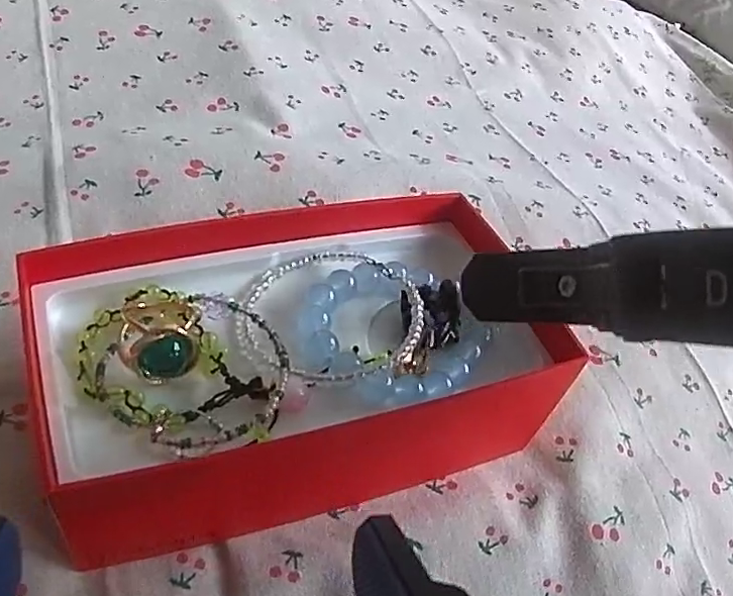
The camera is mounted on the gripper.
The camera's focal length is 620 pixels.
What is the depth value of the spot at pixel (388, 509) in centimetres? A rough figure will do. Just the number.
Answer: 21
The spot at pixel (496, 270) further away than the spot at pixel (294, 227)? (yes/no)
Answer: No
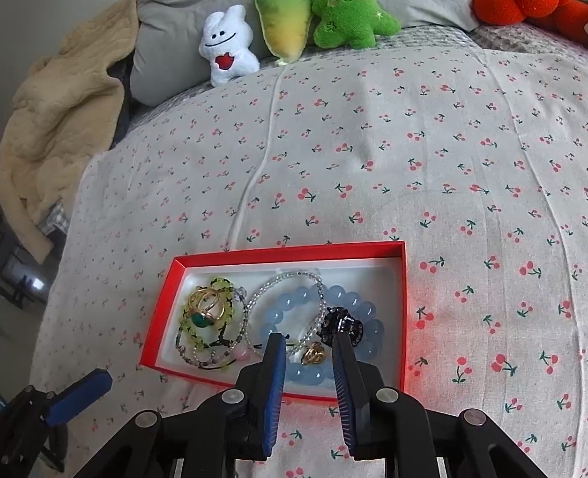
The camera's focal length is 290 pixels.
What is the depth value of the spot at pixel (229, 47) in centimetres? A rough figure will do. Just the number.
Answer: 49
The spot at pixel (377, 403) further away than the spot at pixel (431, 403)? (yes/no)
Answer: No
